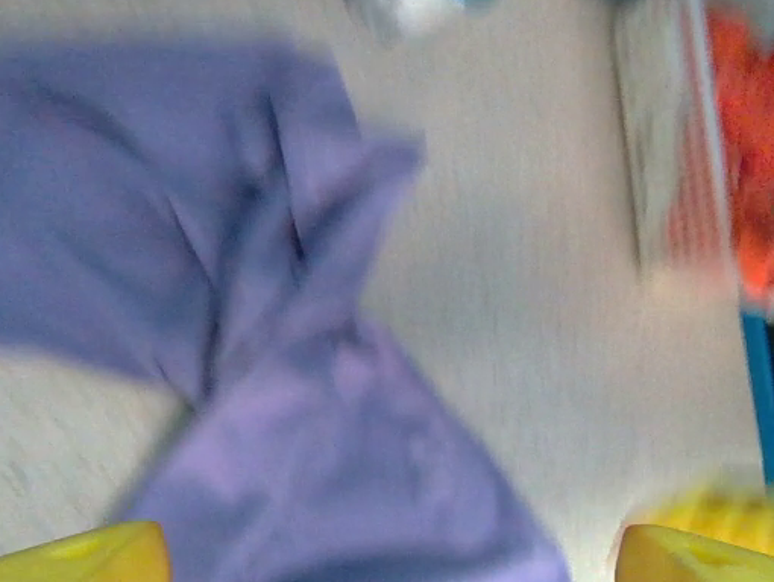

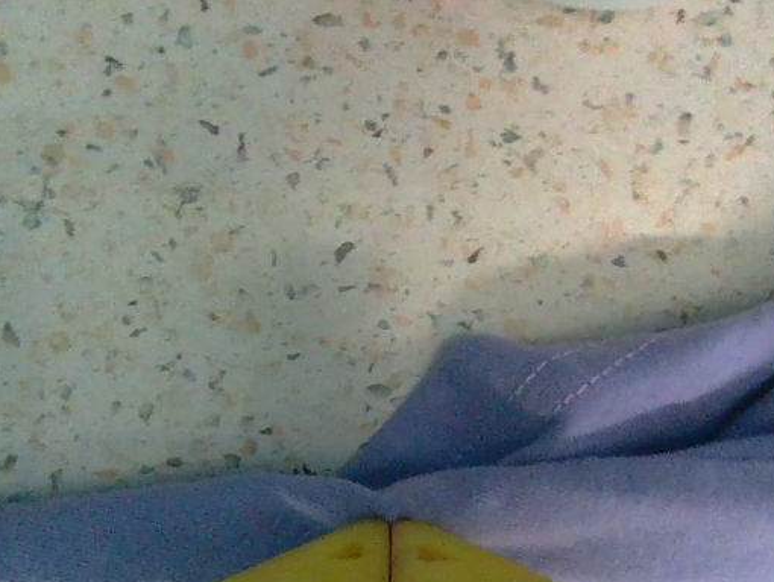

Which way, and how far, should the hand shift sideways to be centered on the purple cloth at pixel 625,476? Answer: For the purple cloth at pixel 625,476: 39 mm to the right.
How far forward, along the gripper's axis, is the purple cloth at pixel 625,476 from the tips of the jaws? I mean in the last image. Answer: Something like 11 mm.
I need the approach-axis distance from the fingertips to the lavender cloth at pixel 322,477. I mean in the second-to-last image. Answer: Something like 214 mm.
